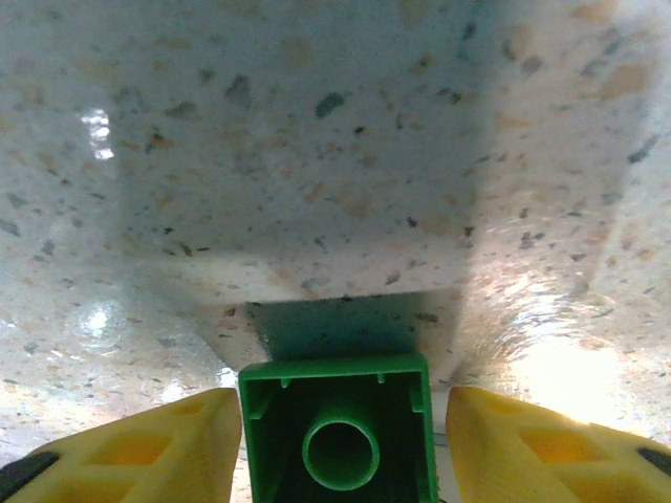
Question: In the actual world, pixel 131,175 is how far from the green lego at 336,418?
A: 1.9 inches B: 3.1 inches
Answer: A

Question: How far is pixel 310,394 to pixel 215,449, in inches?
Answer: 0.8 inches

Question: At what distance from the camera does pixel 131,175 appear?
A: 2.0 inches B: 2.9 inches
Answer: A

